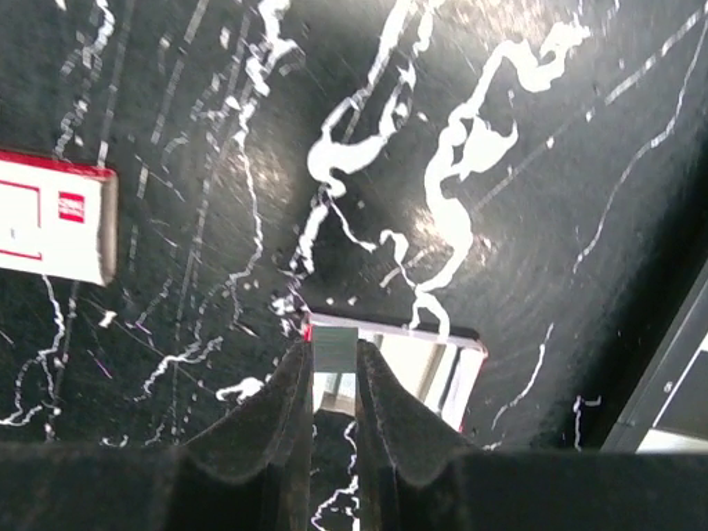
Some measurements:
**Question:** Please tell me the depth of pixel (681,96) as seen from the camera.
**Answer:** 17.8 centimetres

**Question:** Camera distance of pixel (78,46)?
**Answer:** 17.0 centimetres

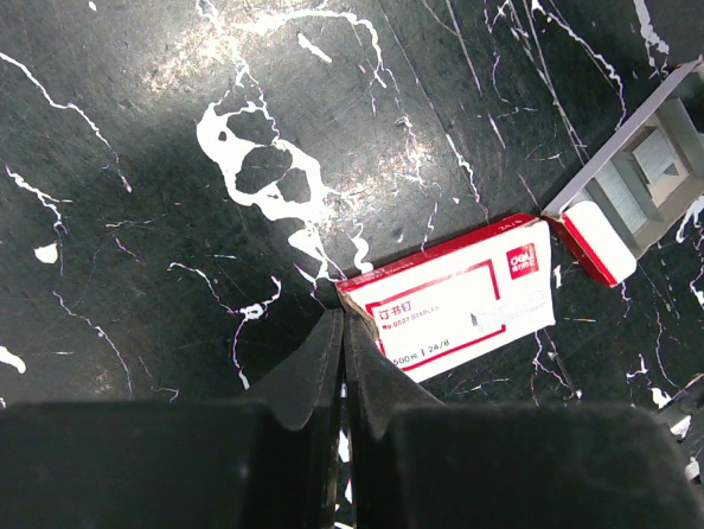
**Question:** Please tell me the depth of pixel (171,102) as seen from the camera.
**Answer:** 12.1 centimetres

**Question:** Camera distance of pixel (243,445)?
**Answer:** 3.2 centimetres

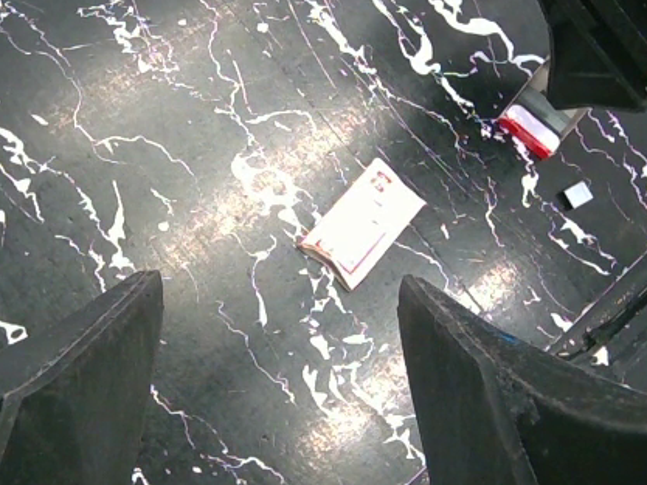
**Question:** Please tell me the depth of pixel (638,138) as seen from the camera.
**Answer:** 39.4 centimetres

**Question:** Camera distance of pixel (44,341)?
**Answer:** 9.7 centimetres

